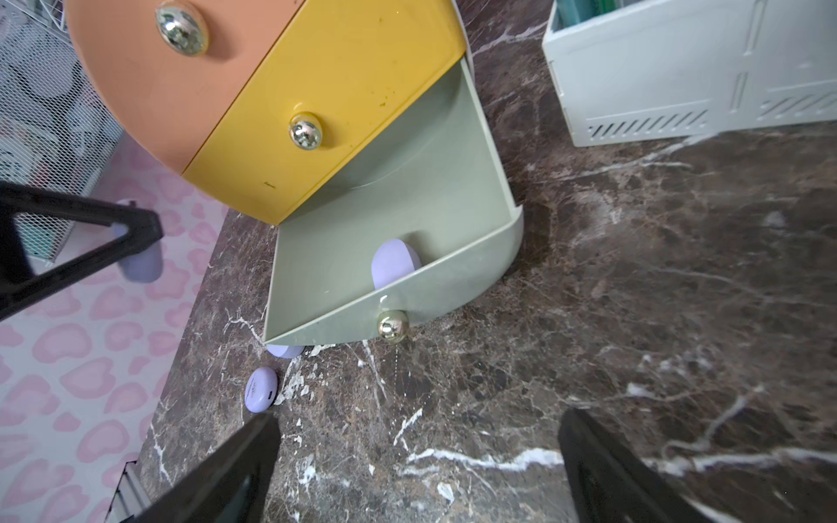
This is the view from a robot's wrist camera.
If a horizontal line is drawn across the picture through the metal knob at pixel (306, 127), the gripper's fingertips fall below it.
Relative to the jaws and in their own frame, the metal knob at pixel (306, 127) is 7.5 cm to the left, 7.5 cm up and 15.1 cm forward.
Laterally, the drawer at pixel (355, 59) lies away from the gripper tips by 3.8 cm to the left.
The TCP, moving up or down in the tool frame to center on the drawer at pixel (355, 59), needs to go 11.2 cm up.
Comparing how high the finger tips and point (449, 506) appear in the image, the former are higher.
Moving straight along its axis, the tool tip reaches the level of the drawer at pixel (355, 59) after 15.2 cm.
